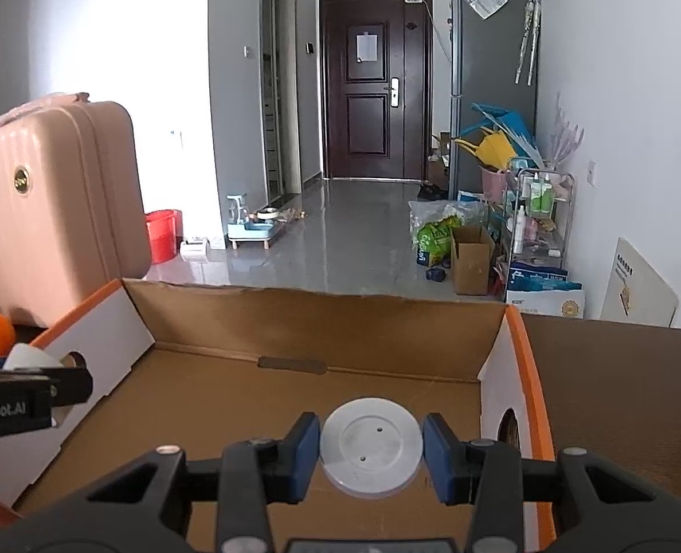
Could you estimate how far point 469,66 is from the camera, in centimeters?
242.9cm
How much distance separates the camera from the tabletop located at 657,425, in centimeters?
24.1cm
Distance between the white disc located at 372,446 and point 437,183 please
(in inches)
160.5in
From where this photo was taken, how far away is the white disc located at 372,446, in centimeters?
12.9cm
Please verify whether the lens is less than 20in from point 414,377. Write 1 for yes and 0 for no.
1
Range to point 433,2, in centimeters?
365.9cm
